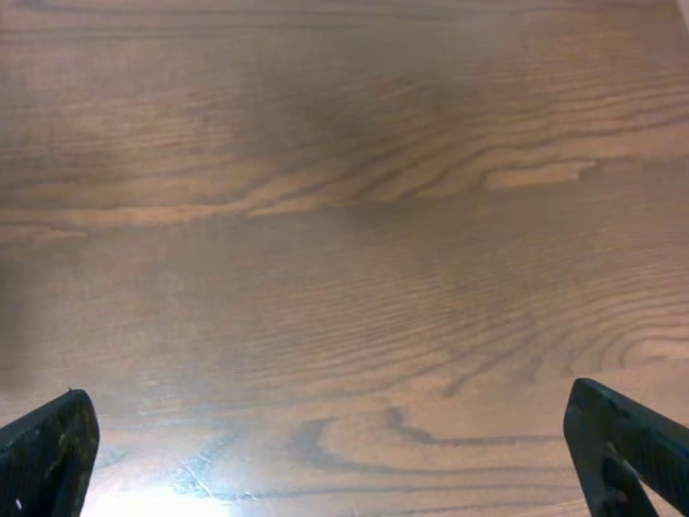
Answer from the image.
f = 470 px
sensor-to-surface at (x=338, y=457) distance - 37.4 centimetres.
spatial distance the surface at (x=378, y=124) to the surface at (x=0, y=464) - 41.8 centimetres.
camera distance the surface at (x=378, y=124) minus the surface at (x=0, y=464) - 37.8 centimetres.
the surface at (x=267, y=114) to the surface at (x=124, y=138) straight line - 13.2 centimetres.
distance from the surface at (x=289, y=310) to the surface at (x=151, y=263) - 12.4 centimetres.
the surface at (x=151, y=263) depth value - 38.8 centimetres.
